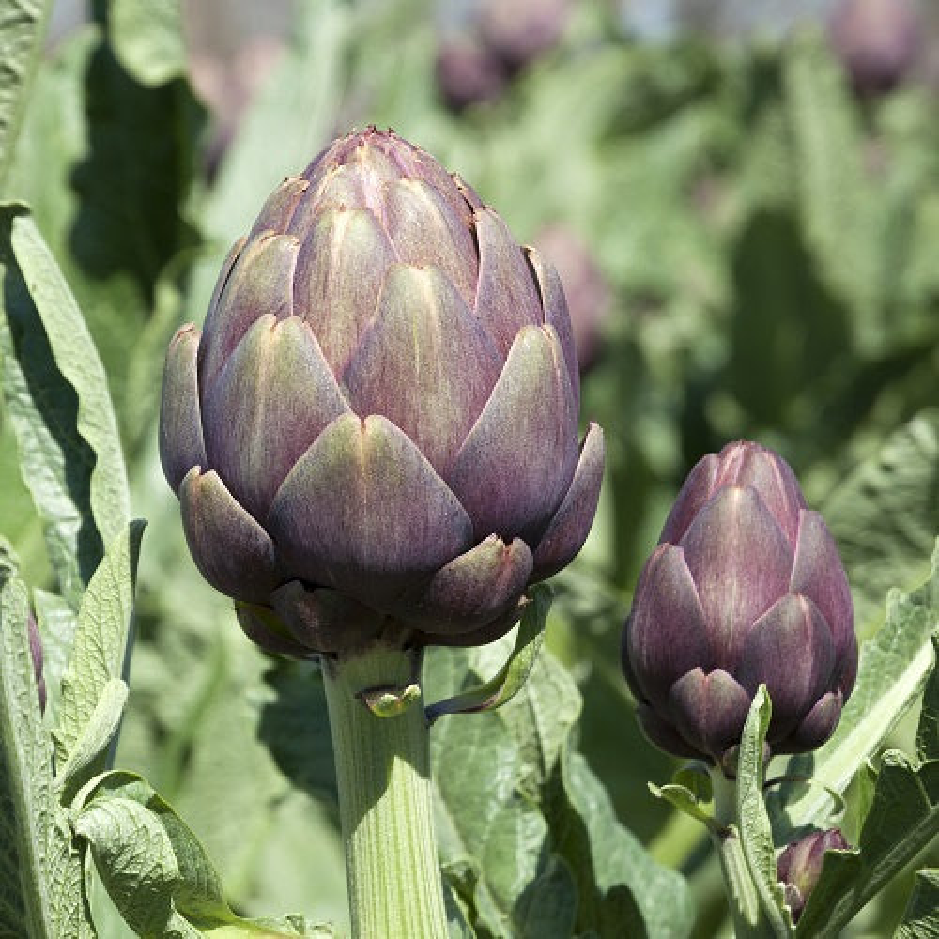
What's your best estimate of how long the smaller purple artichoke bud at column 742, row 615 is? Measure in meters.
About 0.069 m

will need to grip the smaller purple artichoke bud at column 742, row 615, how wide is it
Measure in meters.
About 0.047 m

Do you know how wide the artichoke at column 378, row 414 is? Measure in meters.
About 0.085 m

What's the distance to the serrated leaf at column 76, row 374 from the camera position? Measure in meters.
About 0.643 m

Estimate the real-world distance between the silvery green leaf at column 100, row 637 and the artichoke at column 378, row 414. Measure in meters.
About 0.088 m

